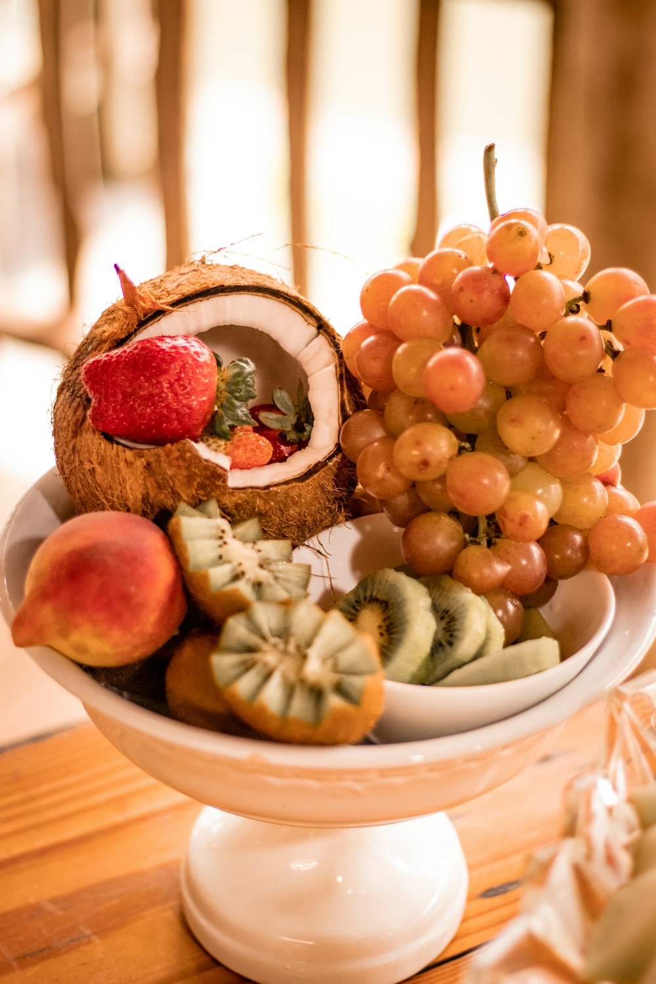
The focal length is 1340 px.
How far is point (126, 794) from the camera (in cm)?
58.1
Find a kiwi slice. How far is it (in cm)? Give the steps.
Location: (299, 673)
Opposite edges: (218, 639), (382, 708)
Span in pixels = sqrt((382 - 218)^2 + (708 - 639)^2) = 178 px
True span: about 5.7 cm
Depth = focal length * true span / span in pixels = 1340 * 5.7 / 178 = 42.9 cm
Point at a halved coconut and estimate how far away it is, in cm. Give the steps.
Location: (195, 464)
Opposite edges: (53, 420), (360, 393)
Span in pixels = sqrt((360 - 53)^2 + (420 - 393)^2) = 308 px
True span: about 12.7 cm
Depth = focal length * true span / span in pixels = 1340 * 12.7 / 308 = 55.3 cm
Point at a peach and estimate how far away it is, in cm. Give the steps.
Location: (102, 590)
Opposite edges: (12, 627), (175, 560)
Span in pixels = sqrt((175 - 12)^2 + (627 - 560)^2) = 176 px
True span: about 6.0 cm
Depth = focal length * true span / span in pixels = 1340 * 6.0 / 176 = 45.7 cm
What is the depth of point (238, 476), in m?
0.536
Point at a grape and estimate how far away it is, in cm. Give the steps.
Location: (453, 380)
Opposite edges: (447, 348), (459, 411)
Span in pixels = sqrt((459 - 447)^2 + (411 - 348)^2) = 64 px
True span: about 2.3 cm
Depth = focal length * true span / span in pixels = 1340 * 2.3 / 64 = 48.2 cm
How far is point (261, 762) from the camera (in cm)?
41.8
